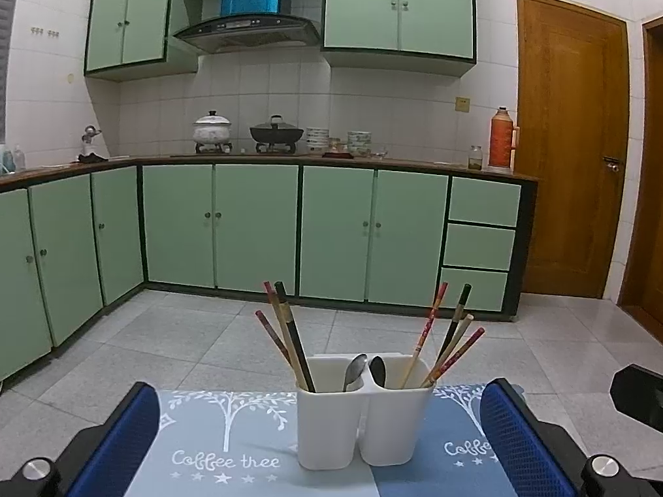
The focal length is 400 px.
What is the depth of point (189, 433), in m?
0.478
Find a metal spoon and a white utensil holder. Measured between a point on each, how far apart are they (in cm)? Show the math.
Metal spoon: pixel (353, 370), depth ≈ 43.8 cm
White utensil holder: pixel (328, 415), depth ≈ 40.2 cm
Offset across the image ≈ 4.9 cm
Depth offset = 43.8 − 40.2 = 3.6 cm
Distance = √(offset across the image² + depth offset²) = √(4.9² + 3.6²) = 6.1 cm
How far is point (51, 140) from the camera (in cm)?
191.1
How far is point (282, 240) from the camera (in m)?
2.082
